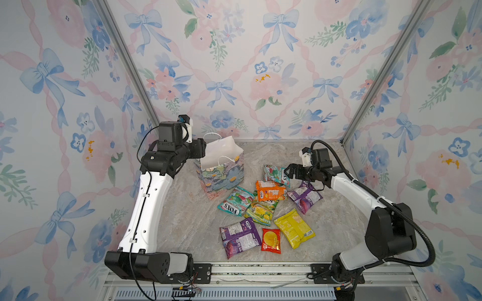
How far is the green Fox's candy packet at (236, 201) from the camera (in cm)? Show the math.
Opposite edges: (228, 213), (244, 189)
Physical span ~ 14.1 cm
Span in pixels = sqrt((244 - 228)**2 + (213 - 189)**2) = 29 px
Focal length ~ 190 px
Depth = focal length * physical span / span in pixels = 190 * 14.1 / 29 = 92.4 cm
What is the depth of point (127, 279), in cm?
42.7
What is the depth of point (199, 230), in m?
0.867
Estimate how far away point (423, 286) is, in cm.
72.1
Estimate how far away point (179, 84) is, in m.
0.968
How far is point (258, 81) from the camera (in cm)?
96.4
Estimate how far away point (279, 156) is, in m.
1.155
